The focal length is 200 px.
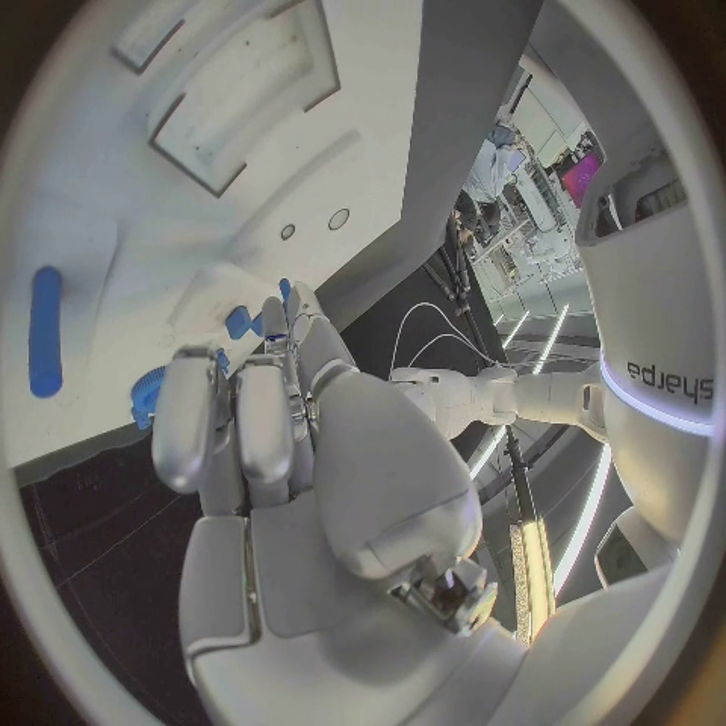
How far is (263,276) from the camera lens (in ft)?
0.540

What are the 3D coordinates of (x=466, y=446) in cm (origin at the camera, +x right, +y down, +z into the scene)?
(71.7, 44.5, 117.3)

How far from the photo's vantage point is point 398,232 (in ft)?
0.972

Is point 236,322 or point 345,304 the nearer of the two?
point 236,322

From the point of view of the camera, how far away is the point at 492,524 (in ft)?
7.576

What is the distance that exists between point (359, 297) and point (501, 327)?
5.340 meters

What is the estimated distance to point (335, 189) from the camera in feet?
0.445

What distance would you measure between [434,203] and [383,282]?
0.800 ft

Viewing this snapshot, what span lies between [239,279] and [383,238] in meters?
0.212

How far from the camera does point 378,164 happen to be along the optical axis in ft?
0.458

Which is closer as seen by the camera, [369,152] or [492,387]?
[369,152]

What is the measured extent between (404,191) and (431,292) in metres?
0.537

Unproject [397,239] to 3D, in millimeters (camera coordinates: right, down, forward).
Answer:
(69, -165, 320)

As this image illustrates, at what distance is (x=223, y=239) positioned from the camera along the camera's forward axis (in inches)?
4.11

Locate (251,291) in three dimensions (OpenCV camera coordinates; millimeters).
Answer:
(-95, -52, 169)

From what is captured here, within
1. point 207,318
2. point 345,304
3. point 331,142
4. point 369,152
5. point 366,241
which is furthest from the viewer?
point 345,304

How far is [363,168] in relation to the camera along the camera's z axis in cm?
13.5

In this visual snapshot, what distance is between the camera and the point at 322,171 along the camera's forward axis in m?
0.113

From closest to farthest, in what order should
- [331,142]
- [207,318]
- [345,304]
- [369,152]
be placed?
[331,142] → [369,152] → [207,318] → [345,304]

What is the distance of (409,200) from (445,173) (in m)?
0.063

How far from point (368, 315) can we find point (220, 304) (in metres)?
0.589

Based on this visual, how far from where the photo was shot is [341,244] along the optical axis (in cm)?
21.3
